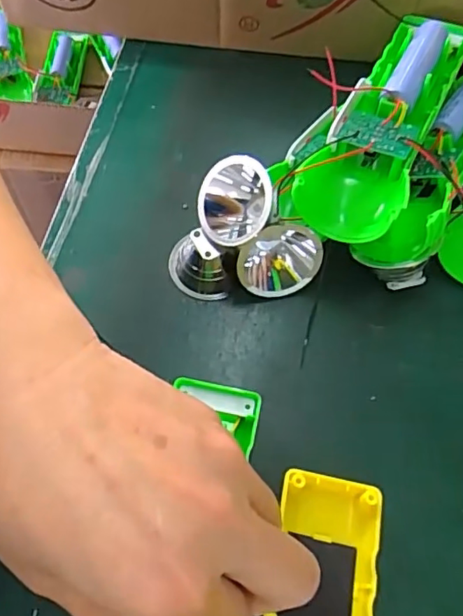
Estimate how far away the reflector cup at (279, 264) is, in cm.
29.6
